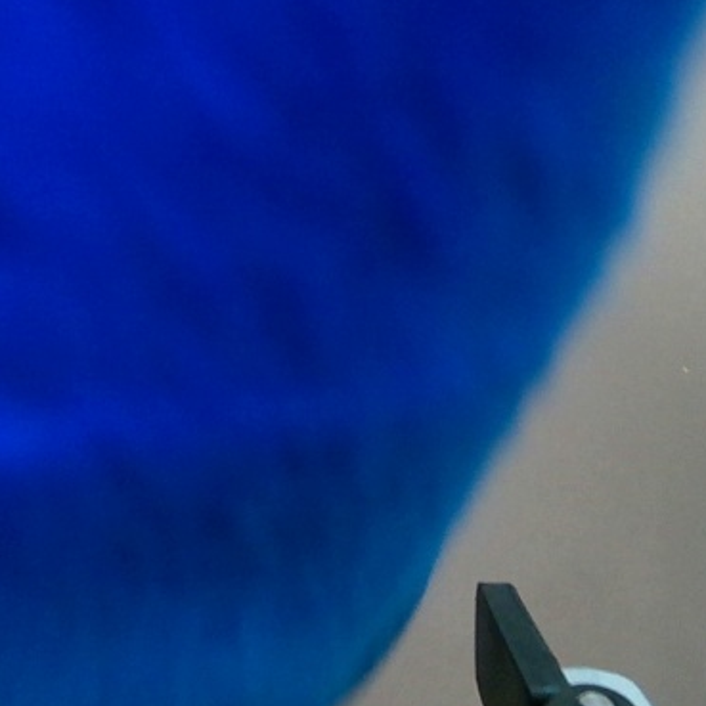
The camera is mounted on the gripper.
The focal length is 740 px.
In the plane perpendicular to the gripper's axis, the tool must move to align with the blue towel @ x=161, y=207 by 3.4 centimetres to the left and 9.1 centimetres up.
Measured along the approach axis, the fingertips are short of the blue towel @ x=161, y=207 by 6.7 centimetres.
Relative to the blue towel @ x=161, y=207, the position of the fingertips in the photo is lower.
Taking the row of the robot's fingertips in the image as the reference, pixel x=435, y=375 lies above it.
